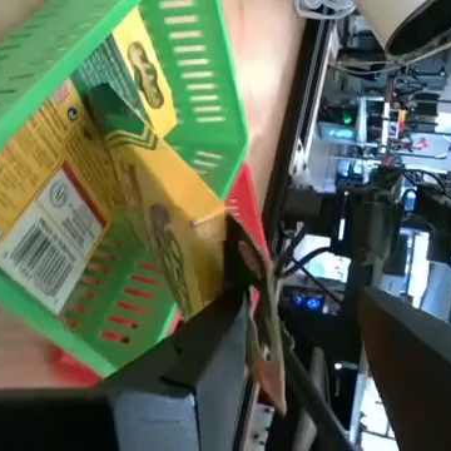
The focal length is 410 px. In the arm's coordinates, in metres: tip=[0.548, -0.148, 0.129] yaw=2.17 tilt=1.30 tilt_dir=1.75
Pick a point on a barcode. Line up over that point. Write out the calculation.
Barcode: pixel (40, 257)
Going straight down, the gripper lands at: (194, 274)
Gap right in the picture ≈ 0.003 m
Gap up in the picture ≈ -0.017 m, ignoring height (the point only appears above the landing spot because of the viewpoint)
Picture right, in the arm's axes = (cos(yaw), sin(yaw)) = (cos(2.17), sin(2.17)) = (-0.564, 0.826)
Picture up, in the arm's axes = (-sin(yaw), cos(yaw)) = (-0.826, -0.564)
Move = gap right * picture right + gap up * picture up = 0.003 * (-0.564, 0.826) + (-0.017) * (-0.826, -0.564) = (0.012, 0.012) m
Target = tip + move = (0.548, -0.148) + (0.012, 0.012) = (0.560, -0.136) m
Distance to move = sqrt(0.012^2 + 0.012^2) = 0.017 m
Lined up before the move (within 0.02 m)? 0.017 < 0.02, so yes
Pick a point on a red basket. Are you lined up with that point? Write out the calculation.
Red basket: pixel (241, 202)
Going straight down, the gripper lands at: (194, 274)
Gap right in the picture ≈ 0.128 m
Gap up in the picture ≈ -0.082 m, ignoring height (the point only appears above the landing spot because of the viewpoint)
Picture right, in the arm's axes = (cos(yaw), sin(yaw)) = (cos(2.17), sin(2.17)) = (-0.564, 0.826)
Picture up, in the arm's axes = (-sin(yaw), cos(yaw)) = (-0.826, -0.564)
Move = gap right * picture right + gap up * picture up = 0.128 * (-0.564, 0.826) + (-0.082) * (-0.826, -0.564) = (-0.004, 0.152) m
Target = tip + move = (0.548, -0.148) + (-0.004, 0.152) = (0.544, 0.004) m
Distance to move = sqrt((-0.004)^2 + 0.152^2) = 0.152 m
Lined up (within 0.02 m)? 0.152 >= 0.02, so no
